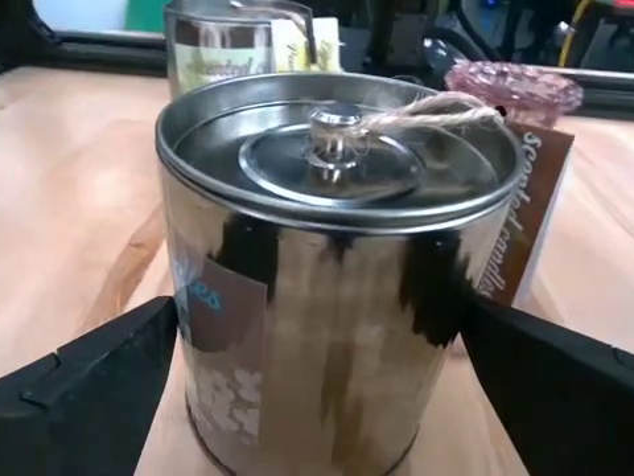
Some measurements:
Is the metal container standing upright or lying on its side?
It is standing upright.
is the camera less than 40 cm away from the surface at (157, 257)
Reply YES or NO.
YES.
For this image, determine the depth of the surface at (567, 287).
I'd say 20.1 cm.
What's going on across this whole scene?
Two black gripper fingers are positioned on either side of a shiny cylindrical tin on a pale wooden surface. Behind it are a glass container, a pinkish textured glass piece and a brown card with writing on it. Further back there is a dark, cluttered background.
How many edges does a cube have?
A cube has 12 edges.
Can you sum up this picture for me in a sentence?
A shiny metal tin with a knobbed lid and a piece of twine sits between two dark gripper fingers on a wooden surface.
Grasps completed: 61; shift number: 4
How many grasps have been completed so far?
61 grasps have been completed.
